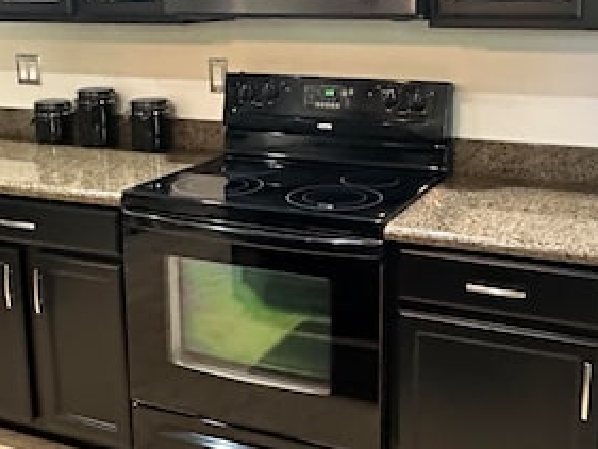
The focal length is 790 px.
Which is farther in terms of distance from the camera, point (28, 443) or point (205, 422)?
point (28, 443)

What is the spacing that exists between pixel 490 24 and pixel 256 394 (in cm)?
122

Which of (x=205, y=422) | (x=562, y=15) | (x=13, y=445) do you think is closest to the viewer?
(x=562, y=15)

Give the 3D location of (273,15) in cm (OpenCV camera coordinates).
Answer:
(-7, -61, 226)

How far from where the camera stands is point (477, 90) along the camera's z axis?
8.05 ft

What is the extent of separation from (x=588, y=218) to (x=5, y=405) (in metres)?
2.01

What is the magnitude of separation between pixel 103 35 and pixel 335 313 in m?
1.57

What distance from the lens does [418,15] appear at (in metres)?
2.14

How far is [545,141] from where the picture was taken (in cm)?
240

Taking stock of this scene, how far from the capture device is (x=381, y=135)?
101 inches

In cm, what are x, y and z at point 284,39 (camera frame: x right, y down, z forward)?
(-5, -65, 270)

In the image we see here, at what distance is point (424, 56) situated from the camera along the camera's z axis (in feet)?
8.18

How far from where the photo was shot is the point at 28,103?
3.27m

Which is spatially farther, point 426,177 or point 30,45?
point 30,45

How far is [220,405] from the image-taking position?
2.36m

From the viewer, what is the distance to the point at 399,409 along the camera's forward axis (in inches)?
85.3

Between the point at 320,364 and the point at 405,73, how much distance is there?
0.97m

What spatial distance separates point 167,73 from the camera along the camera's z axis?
294 centimetres

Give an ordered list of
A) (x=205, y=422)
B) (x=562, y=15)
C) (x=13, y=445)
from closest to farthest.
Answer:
(x=562, y=15) → (x=205, y=422) → (x=13, y=445)

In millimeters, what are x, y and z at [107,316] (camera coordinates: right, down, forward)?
(-591, 276, 2514)

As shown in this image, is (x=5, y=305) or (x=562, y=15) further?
(x=5, y=305)

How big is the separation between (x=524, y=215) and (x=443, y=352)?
1.37ft

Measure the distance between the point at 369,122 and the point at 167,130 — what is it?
32.0 inches
